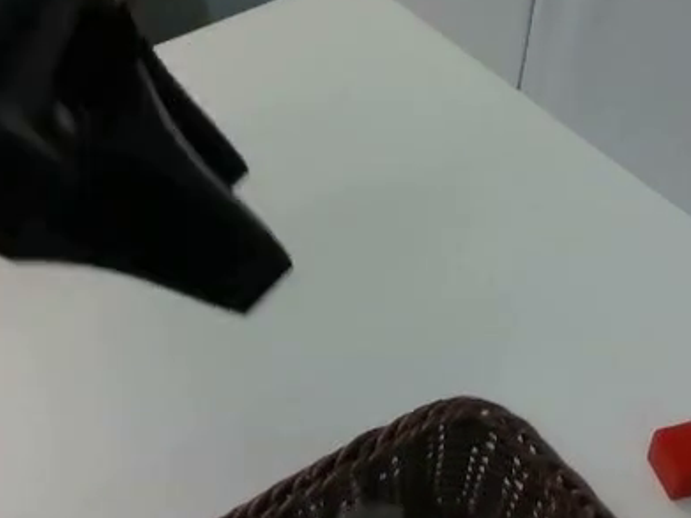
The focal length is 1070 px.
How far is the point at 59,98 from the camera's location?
235 millimetres

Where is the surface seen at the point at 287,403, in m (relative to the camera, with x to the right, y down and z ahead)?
(-0.034, 0.085, 0.626)

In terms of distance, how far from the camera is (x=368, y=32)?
0.89m

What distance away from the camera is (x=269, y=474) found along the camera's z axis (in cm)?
59.3

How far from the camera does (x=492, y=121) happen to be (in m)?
0.81

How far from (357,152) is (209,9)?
0.51m

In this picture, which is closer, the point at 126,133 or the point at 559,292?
the point at 126,133

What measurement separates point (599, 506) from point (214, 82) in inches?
18.52

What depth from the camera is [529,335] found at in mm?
667

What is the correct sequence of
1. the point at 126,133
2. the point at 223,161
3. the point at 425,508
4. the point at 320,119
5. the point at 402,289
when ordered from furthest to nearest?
the point at 320,119 → the point at 402,289 → the point at 425,508 → the point at 223,161 → the point at 126,133

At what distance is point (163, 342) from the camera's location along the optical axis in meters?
0.66

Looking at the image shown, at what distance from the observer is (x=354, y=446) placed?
0.52m

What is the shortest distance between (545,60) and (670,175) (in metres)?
0.13

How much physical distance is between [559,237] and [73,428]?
338mm

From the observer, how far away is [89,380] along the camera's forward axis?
25.02 inches

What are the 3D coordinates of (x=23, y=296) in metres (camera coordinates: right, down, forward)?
(-0.202, 0.023, 0.680)

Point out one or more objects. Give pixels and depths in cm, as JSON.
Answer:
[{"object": "counter", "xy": [393, 202], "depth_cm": 74.7}, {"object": "red block", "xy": [688, 460], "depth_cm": 57.2}, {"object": "basket", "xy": [499, 495], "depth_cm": 54.8}]
